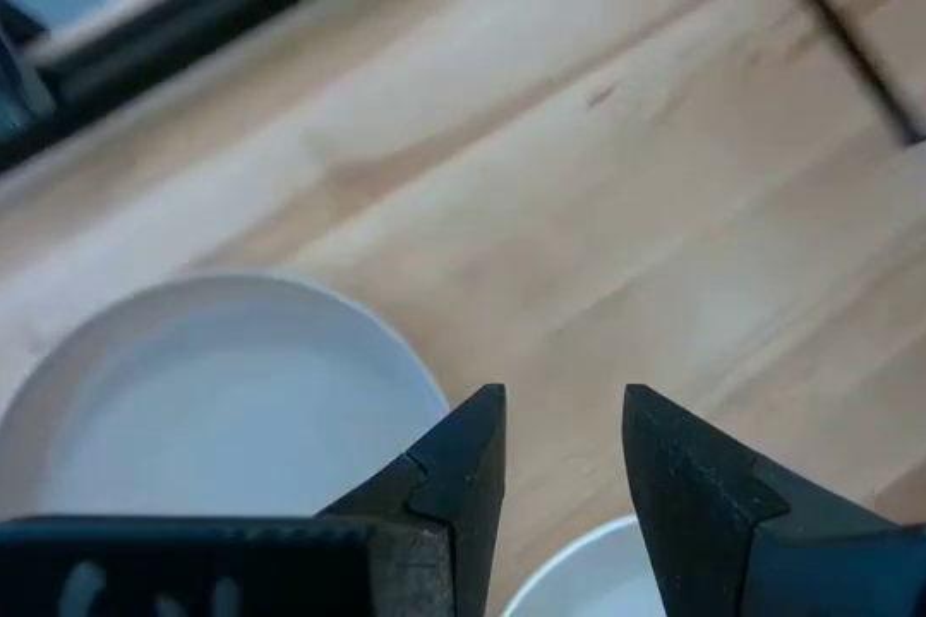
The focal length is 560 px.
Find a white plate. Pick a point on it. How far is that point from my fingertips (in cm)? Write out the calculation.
Where the fingertips would meet: at (573, 410), depth ≈ 11.0 cm
White plate: at (234, 395), depth ≈ 23.2 cm
Forward = object depth - fingertip depth = 23.2 - 11.0 = 12.2 cm
Right of the fingertips ≈ -13.1 cm
Down from the fingertips ≈ 1.6 cm
Total distance = √(forward² + right² + down²) = √(12.2² + (-13.1)² + 1.6²) = 18.0 cm
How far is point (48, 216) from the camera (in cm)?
23.4
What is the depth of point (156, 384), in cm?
23.1
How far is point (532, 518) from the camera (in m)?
0.233
